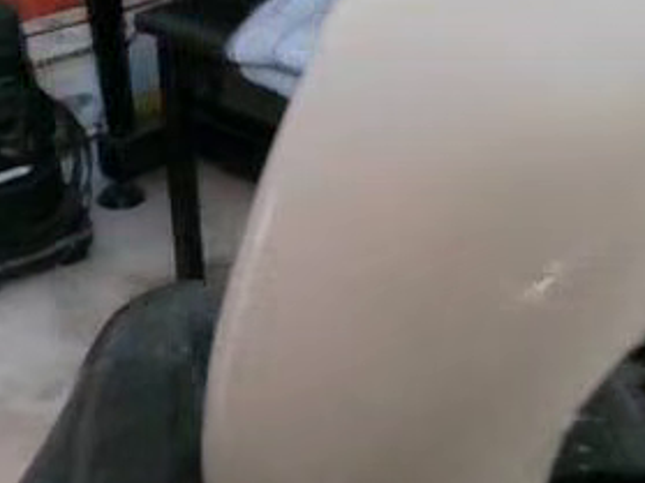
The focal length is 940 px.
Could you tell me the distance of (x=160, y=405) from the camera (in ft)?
0.213

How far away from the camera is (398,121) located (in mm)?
79

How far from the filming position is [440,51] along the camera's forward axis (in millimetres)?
77

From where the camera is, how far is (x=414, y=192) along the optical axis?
7.9 centimetres

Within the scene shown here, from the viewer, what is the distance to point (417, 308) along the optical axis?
78 mm

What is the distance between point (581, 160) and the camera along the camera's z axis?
7.4 cm

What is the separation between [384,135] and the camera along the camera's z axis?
0.080 metres

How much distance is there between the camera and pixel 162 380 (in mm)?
67
